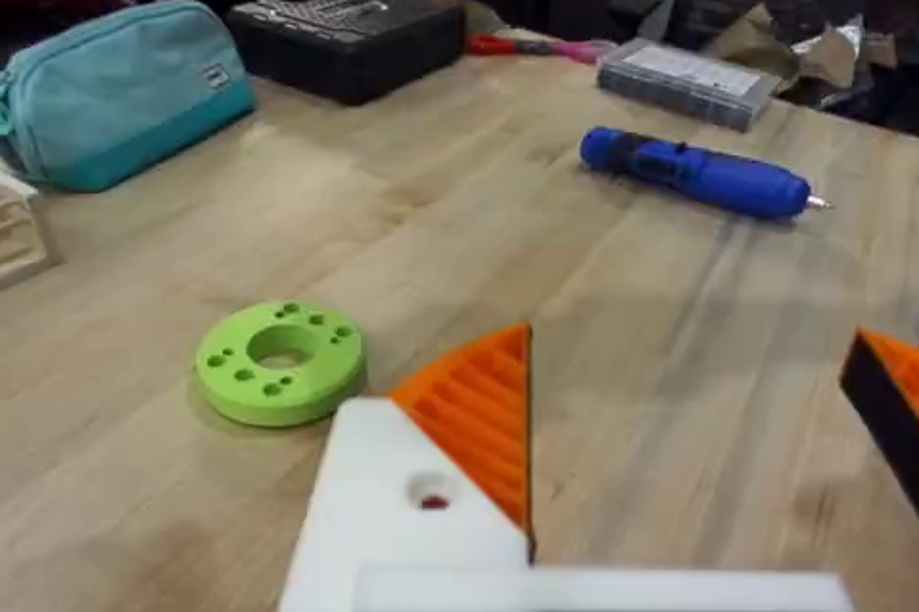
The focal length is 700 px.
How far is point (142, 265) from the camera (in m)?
0.461
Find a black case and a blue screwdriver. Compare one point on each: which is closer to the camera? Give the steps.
Black case: pixel (348, 45), depth ~ 67.3 cm
Blue screwdriver: pixel (745, 185), depth ~ 59.7 cm
Compare the depths: 59.7 < 67.3
Closer to the camera: blue screwdriver
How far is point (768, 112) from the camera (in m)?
0.847
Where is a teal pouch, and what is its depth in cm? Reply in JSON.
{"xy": [131, 85], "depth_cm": 54.2}
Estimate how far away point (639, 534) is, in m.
0.341
